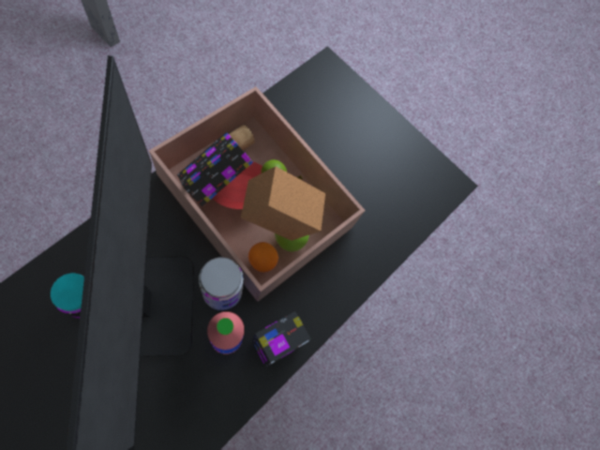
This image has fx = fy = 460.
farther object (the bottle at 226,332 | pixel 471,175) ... pixel 471,175
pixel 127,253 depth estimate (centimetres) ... 74.4
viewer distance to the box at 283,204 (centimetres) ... 91.2
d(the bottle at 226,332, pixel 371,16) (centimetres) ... 223.5
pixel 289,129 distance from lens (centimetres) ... 109.1
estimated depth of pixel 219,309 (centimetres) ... 103.8
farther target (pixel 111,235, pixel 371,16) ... pixel 371,16
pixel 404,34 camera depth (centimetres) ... 252.7
